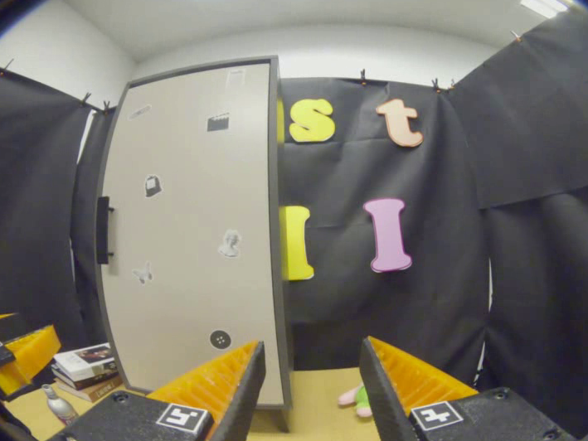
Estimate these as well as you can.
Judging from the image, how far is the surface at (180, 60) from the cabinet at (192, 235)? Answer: 1.580 meters
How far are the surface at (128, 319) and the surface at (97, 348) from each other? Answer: 0.485 meters
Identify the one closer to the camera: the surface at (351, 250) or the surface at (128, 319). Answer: the surface at (128, 319)
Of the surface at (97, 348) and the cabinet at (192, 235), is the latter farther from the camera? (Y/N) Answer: N
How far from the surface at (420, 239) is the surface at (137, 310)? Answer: 0.926 meters
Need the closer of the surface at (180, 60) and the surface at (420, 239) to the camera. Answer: the surface at (420, 239)
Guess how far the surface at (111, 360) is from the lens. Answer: 0.578 meters
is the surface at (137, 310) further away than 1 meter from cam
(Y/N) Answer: N
